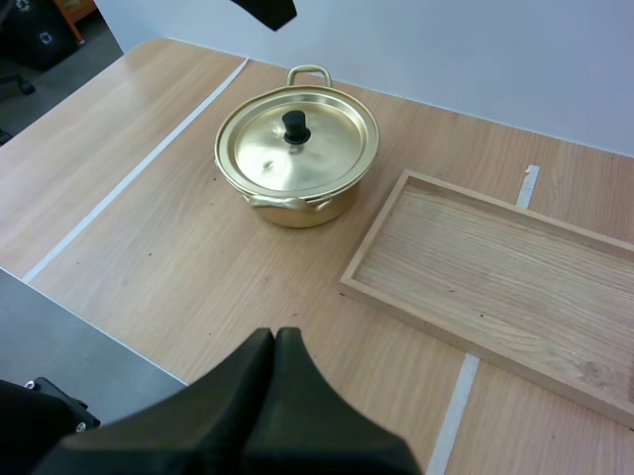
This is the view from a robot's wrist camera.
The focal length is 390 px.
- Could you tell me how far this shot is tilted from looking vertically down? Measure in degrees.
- approximately 35°
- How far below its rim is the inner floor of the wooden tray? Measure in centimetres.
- approximately 1.6 centimetres
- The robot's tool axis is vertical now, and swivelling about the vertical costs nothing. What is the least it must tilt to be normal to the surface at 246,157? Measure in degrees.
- approximately 9°
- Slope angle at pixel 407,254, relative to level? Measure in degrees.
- approximately 0°
